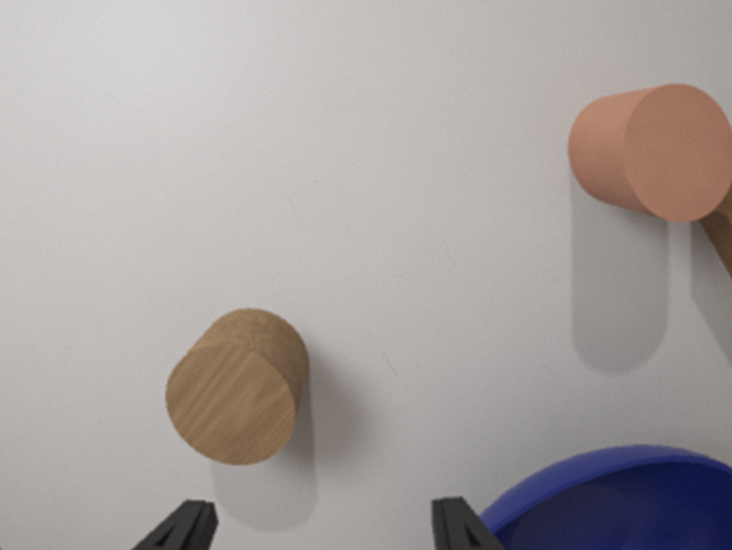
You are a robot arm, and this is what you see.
**Question:** How much farther from the viewer is the bowl located at (629, 539) than the cylinder located at (239, 387)?
**Answer:** About 7.1 centimetres

**Question:** Let me know the depth of the spot at pixel (108, 524).
**Answer:** About 28.5 centimetres

**Question:** If you measured from the camera, would the spot at pixel (479, 429) or the spot at pixel (417, 22) be closer?
**Answer:** The spot at pixel (417, 22)

